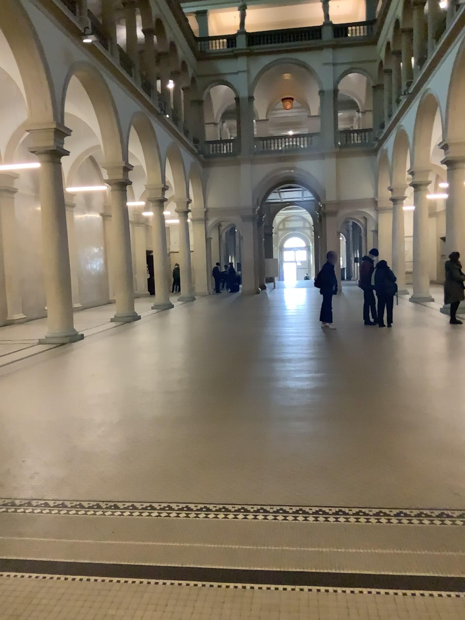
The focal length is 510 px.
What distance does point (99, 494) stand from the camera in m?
3.56

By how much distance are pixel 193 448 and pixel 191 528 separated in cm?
131

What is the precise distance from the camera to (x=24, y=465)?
4109mm

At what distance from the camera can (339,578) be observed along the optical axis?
2.53 m

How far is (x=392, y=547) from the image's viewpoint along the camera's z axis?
279cm

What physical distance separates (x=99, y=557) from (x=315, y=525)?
1.24 metres

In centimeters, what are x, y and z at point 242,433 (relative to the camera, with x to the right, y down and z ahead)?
(10, 119, 468)

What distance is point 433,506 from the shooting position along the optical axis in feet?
10.6

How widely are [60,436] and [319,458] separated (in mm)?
2353

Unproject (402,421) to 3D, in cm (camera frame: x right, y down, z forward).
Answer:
(159, 110, 478)

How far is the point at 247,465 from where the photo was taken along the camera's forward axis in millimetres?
3994

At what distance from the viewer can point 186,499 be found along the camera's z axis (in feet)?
11.4

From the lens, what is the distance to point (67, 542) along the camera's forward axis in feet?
9.72

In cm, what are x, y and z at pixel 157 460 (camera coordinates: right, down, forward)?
(-60, 127, 415)

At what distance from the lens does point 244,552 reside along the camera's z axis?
279 cm
